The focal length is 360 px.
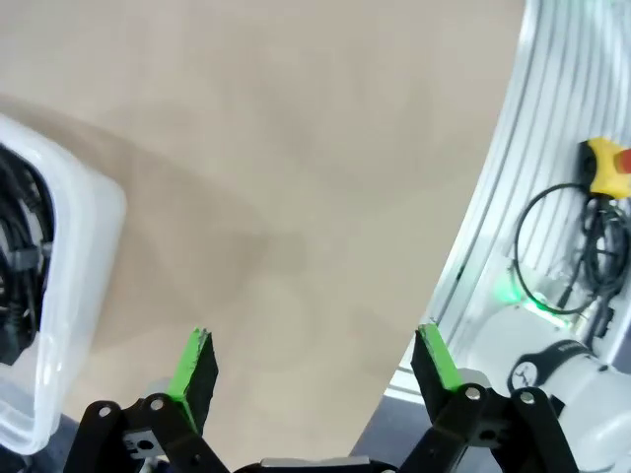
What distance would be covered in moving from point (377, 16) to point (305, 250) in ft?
0.640

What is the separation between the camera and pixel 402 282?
27.7cm

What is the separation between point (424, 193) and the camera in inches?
10.50

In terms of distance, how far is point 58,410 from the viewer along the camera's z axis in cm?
17.0

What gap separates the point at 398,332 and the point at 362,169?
13.5 centimetres

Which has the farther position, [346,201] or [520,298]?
[520,298]

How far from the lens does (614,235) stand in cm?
44.3

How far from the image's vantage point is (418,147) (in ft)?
0.854

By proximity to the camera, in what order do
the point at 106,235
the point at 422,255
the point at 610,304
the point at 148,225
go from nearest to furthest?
the point at 106,235 → the point at 148,225 → the point at 422,255 → the point at 610,304

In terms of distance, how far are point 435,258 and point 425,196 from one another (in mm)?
51

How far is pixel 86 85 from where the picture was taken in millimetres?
228

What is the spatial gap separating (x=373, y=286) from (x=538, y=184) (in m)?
0.336

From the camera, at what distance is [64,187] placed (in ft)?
0.445

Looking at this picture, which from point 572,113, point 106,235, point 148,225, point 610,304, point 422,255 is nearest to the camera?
point 106,235

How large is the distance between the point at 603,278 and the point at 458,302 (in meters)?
0.282

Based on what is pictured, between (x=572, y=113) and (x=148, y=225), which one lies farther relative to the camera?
(x=572, y=113)

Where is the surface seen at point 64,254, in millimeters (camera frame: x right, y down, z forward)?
(-115, 5, 137)

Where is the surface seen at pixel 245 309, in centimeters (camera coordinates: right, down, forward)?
(-5.3, 5.1, 26.9)

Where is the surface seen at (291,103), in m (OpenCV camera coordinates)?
(-0.016, -0.101, 0.247)

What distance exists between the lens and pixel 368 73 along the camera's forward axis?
0.813 ft

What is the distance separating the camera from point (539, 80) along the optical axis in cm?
40.8

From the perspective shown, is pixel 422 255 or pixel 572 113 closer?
pixel 422 255

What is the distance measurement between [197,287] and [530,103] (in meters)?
0.481
